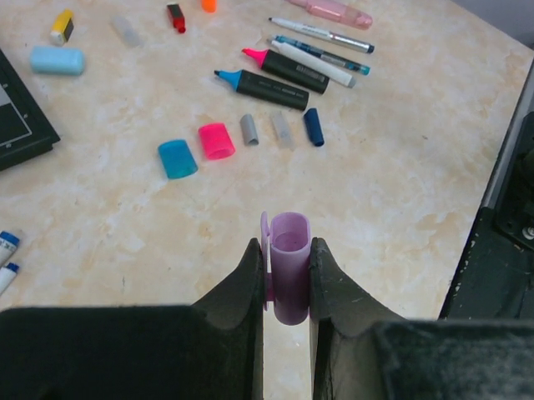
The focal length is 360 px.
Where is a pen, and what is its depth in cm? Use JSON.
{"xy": [325, 56], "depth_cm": 41.8}
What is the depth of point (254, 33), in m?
0.417
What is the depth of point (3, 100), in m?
0.288
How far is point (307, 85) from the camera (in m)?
0.391
